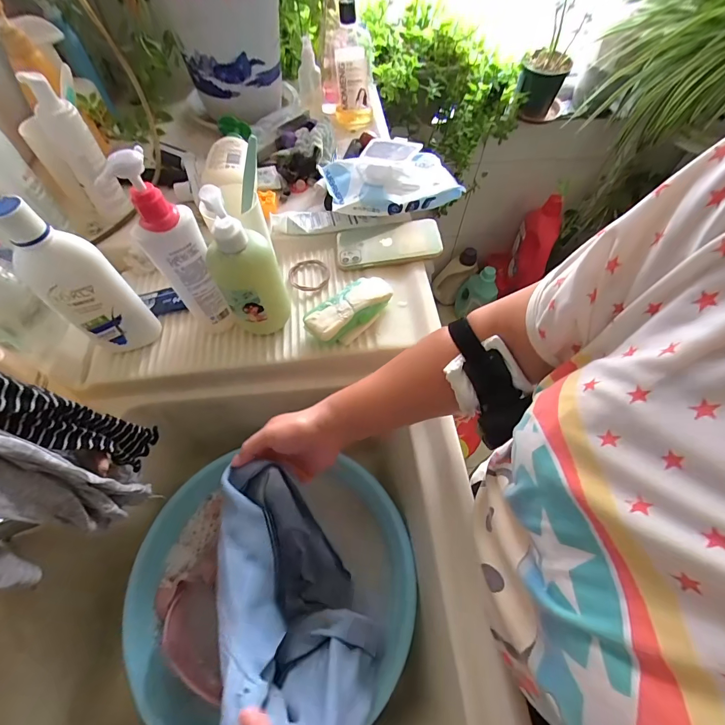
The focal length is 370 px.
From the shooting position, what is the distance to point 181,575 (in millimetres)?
479

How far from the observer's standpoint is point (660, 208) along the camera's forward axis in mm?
208

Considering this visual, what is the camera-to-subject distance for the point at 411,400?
0.368m

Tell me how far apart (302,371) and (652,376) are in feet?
1.190

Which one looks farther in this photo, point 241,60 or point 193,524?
point 241,60

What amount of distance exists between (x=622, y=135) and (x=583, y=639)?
1.430 metres

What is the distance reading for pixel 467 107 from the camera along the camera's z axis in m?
1.022

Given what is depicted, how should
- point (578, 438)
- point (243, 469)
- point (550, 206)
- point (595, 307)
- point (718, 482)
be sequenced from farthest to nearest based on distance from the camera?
point (550, 206), point (243, 469), point (595, 307), point (578, 438), point (718, 482)

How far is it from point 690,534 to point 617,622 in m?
0.058

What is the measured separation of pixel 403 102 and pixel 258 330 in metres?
0.820

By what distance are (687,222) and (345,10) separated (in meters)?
0.671

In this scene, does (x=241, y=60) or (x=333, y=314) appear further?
(x=241, y=60)

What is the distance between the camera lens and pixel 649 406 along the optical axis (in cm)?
19.3

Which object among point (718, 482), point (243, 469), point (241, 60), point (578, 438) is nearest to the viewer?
point (718, 482)

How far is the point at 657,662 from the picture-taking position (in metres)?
0.166

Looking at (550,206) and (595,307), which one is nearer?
(595,307)

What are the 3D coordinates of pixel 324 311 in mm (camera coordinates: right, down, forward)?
(-47, -64, 457)

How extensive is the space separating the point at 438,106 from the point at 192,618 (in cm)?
124.8

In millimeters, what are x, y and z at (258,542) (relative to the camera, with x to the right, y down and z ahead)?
(-101, 176, 359)

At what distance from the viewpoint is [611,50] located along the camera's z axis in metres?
0.945

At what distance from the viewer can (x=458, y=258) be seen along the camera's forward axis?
158.6 cm

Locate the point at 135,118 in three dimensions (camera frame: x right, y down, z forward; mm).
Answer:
(-417, -449, 677)

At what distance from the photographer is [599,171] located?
4.560 ft
